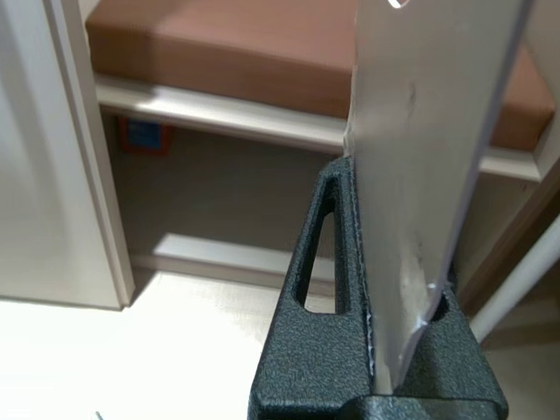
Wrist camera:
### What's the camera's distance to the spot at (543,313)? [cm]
104.6 centimeters

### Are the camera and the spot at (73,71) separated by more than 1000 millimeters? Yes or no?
no

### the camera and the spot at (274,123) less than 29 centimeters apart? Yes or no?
no

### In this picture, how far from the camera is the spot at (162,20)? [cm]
65.2 centimeters

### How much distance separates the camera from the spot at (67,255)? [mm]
792 millimeters

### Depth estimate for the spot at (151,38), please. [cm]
64.7 centimeters

